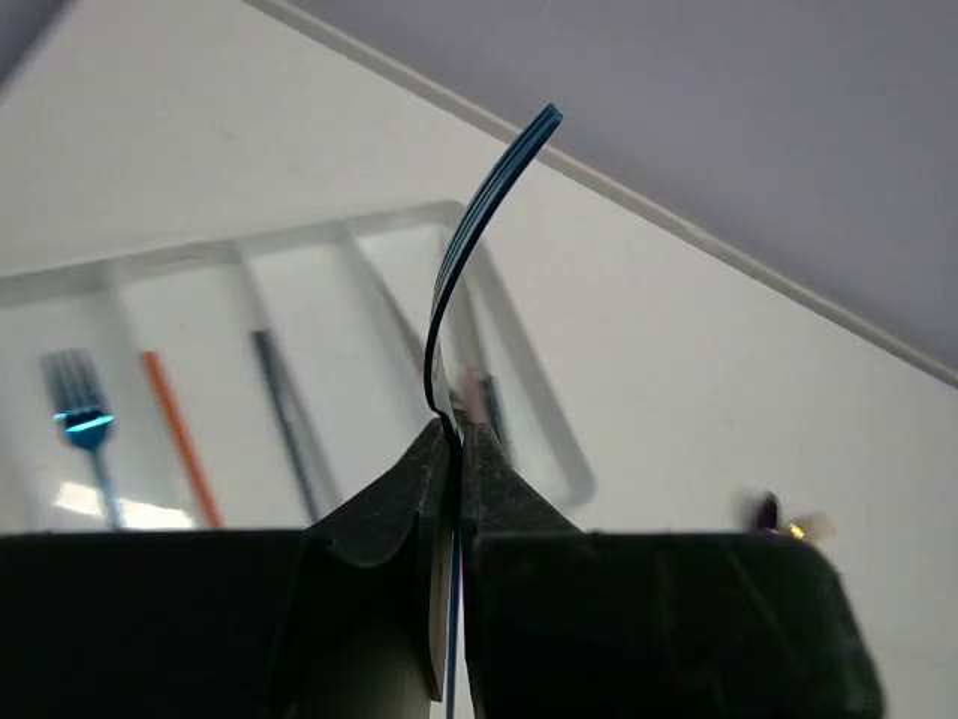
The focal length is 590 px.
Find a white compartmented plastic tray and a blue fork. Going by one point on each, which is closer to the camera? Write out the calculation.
White compartmented plastic tray: at (187, 303), depth ≈ 38.6 cm
Blue fork: at (81, 412), depth ≈ 33.5 cm
Compare the depths: 33.5 < 38.6
Closer: blue fork
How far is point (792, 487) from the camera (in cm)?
59.2
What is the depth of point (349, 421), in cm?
41.0
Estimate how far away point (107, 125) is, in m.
0.405
